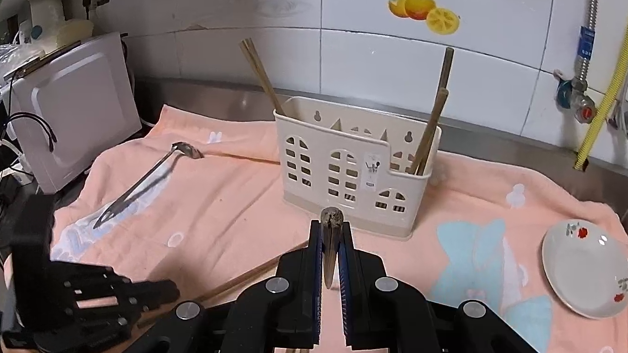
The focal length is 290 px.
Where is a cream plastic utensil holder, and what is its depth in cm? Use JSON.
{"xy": [346, 157], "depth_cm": 31.7}
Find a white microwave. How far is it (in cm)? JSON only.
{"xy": [103, 124], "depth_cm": 46.6}
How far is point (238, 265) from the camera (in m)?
0.319
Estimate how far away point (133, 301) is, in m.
0.179
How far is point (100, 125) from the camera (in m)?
0.461
